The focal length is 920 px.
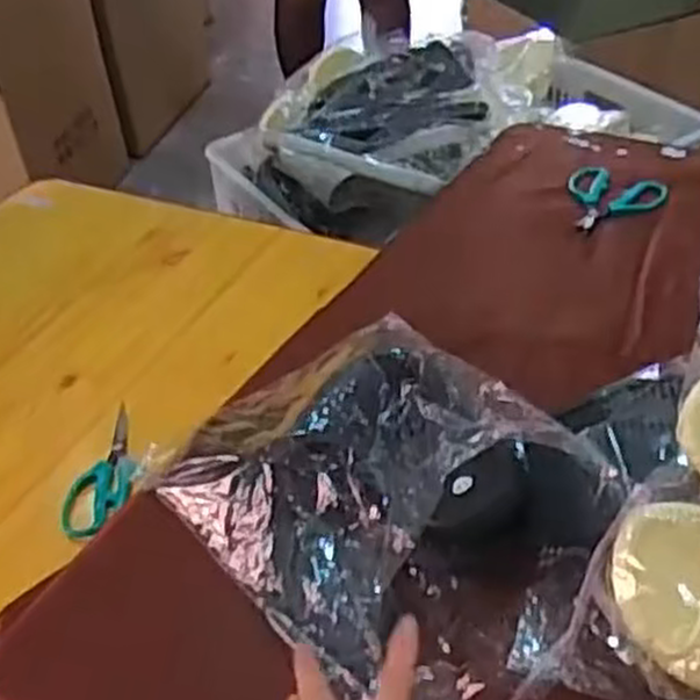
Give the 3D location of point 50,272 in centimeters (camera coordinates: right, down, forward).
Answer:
(-37.8, -9.8, 116.6)

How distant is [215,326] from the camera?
1.03m

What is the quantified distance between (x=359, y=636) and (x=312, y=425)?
0.16m

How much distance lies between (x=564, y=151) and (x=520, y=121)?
0.16 meters

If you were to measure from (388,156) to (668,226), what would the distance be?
1.224 feet

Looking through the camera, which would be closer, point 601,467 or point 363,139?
point 601,467

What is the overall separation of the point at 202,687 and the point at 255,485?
14.4 cm

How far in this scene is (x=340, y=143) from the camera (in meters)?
1.23

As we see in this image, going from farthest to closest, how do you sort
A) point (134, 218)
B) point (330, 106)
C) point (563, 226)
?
point (330, 106) → point (134, 218) → point (563, 226)

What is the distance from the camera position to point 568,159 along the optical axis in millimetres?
1217

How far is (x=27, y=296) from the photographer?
1.13m

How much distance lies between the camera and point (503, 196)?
3.713 feet

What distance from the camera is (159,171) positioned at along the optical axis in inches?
94.75

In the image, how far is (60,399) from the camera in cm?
95.0

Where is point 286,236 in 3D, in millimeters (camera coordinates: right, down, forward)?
(-80, -141, 1154)

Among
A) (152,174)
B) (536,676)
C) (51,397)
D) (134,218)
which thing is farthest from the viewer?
(152,174)

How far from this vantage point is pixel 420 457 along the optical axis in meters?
0.61

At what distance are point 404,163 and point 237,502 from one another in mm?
670

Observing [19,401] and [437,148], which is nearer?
[19,401]

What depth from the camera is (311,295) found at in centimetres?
104.8

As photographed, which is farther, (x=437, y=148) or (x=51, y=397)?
(x=437, y=148)

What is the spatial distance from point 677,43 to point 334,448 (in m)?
1.39

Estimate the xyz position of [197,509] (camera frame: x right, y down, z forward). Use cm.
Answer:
(-11.6, 12.2, 69.9)
